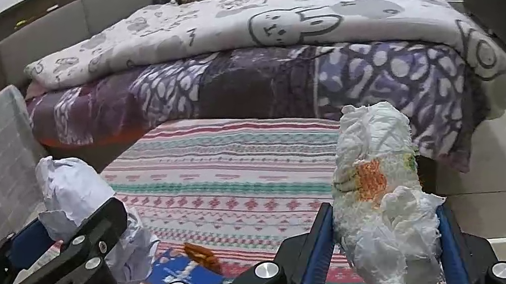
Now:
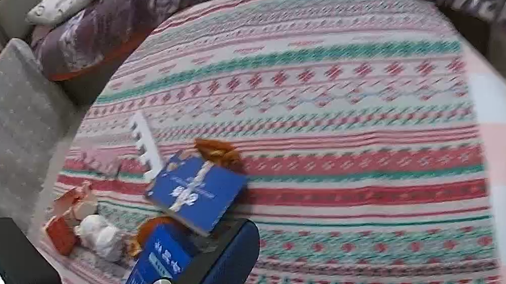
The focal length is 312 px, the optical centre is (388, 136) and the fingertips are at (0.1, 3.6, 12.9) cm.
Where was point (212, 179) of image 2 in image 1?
[196, 275]
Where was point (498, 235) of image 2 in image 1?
out of view
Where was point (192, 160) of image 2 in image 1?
[181, 258]
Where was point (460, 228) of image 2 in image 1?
out of view
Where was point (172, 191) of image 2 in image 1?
[164, 278]
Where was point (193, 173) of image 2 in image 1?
[181, 268]
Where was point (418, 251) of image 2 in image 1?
out of view
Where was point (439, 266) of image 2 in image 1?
out of view
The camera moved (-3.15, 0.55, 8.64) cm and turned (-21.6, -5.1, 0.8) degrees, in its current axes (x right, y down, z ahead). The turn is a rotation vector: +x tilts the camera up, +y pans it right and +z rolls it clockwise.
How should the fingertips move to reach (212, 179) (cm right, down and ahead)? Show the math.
Same point in image 1: (196, 275)
Lens distortion: too large to triangulate
Depth ≈ 21.6 cm
Right of the camera ≈ -13.8 cm
Down from the camera ≈ 3.4 cm
Offset = (right, down, depth) - fingertips = (-13.8, 3.4, 21.6) - (0.1, 3.6, 12.9) = (-13.9, -0.2, 8.7) cm
Between the fingers? no
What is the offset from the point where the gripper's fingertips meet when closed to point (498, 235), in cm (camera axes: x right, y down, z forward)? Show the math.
Same point in image 1: out of view, so can't triangulate
Depth ≈ 18.6 cm
Right of the camera ≈ 7.1 cm
Down from the camera ≈ 6.5 cm
Offset = (right, down, depth) - fingertips = (7.1, 6.5, 18.6) - (0.1, 3.6, 12.9) = (7.0, 2.9, 5.7) cm
Between the fingers? no
